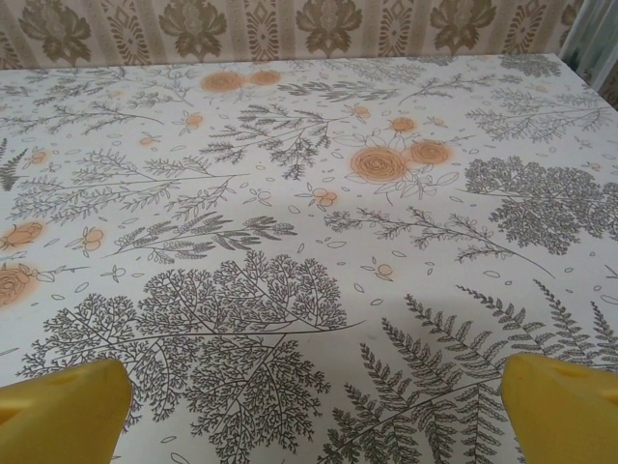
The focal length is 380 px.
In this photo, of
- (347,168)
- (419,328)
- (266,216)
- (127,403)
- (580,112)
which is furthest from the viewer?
(580,112)

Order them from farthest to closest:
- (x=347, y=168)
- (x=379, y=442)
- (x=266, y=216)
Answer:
(x=347, y=168)
(x=266, y=216)
(x=379, y=442)

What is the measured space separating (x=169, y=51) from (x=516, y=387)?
1.464ft

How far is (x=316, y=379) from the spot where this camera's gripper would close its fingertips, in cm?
8.5

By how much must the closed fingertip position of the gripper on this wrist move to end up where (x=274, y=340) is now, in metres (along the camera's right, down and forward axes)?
(-0.019, 0.018, 0.091)

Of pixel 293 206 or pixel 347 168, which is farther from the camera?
pixel 347 168

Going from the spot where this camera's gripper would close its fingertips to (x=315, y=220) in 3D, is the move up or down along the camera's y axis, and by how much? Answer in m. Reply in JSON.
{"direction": "up", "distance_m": 0.042}

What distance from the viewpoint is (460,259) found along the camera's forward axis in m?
0.216

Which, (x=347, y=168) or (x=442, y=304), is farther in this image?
(x=347, y=168)

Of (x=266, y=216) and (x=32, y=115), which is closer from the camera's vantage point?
(x=266, y=216)

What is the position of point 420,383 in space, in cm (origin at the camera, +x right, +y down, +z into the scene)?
(4.9, 6.9, 17.0)

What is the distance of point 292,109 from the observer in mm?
323

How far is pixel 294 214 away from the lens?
0.790 ft

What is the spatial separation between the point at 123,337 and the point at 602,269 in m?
0.261

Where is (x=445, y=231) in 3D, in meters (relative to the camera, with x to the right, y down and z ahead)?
(0.082, 0.000, 0.230)

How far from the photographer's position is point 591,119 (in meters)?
0.311

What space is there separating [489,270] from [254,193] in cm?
15.2

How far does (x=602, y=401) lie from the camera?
0.067 m

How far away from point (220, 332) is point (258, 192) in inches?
4.00

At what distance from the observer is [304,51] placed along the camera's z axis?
0.417 m

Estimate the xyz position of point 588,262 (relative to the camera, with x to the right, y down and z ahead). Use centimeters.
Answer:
(15.9, 1.8, 21.4)

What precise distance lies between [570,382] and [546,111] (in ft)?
1.037

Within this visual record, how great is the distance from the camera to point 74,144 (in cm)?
29.3

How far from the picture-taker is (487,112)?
1.045 ft

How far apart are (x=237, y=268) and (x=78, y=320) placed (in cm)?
8.4

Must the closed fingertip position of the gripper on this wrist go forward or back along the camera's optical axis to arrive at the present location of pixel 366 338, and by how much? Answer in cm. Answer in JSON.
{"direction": "forward", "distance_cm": 9.1}

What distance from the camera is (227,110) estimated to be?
0.322 metres
